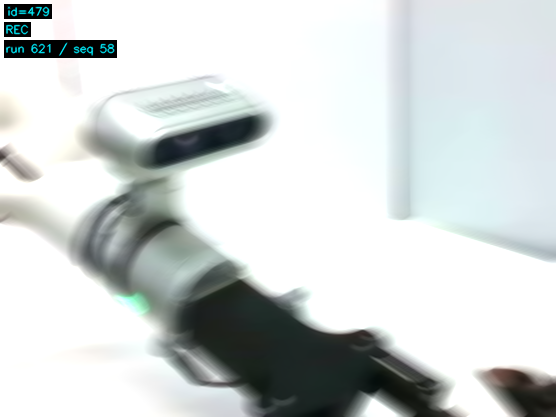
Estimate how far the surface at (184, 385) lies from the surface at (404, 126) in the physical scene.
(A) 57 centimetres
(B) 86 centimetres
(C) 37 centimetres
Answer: A
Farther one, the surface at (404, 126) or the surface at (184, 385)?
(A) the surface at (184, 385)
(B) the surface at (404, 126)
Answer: B
